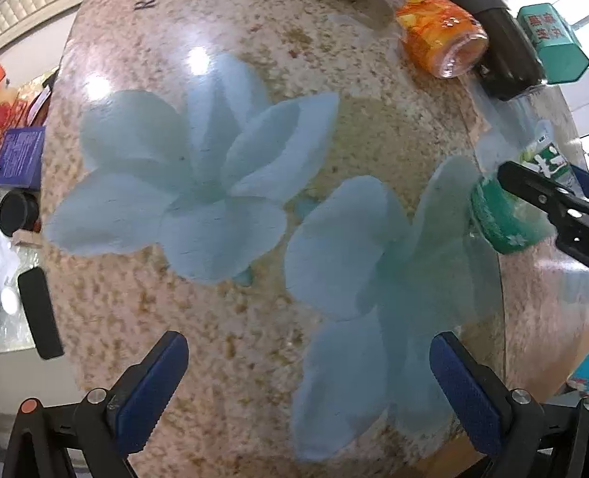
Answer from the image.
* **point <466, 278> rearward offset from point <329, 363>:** 0.025 meters
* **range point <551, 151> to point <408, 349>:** 0.159 meters
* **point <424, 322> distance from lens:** 0.177 meters
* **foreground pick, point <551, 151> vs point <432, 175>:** point <551, 151>
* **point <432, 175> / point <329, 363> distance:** 0.148 meters
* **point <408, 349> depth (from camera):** 0.173 meters
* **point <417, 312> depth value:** 0.177 meters
